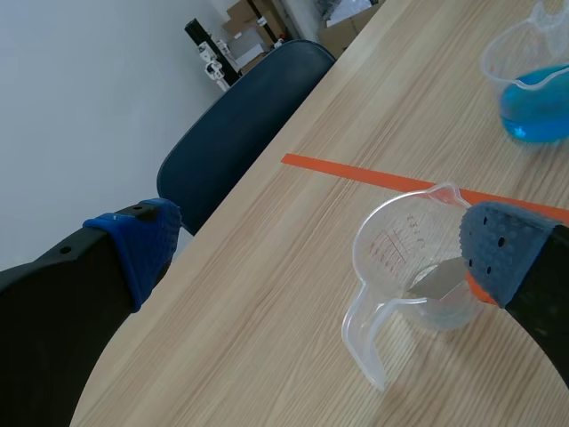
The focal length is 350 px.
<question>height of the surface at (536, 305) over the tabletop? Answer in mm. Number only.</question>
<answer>205</answer>
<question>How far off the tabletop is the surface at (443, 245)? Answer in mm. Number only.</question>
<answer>16</answer>
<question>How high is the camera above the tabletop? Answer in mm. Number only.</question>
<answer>301</answer>
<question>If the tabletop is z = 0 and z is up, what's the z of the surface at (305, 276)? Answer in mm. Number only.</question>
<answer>0</answer>
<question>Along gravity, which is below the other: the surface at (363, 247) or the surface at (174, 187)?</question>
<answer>surface at (174, 187)</answer>
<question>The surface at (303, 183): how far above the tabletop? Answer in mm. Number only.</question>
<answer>0</answer>
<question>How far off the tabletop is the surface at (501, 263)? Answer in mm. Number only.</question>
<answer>203</answer>
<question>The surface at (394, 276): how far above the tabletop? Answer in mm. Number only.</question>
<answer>20</answer>
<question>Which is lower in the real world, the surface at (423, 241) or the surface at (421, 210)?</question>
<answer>surface at (423, 241)</answer>
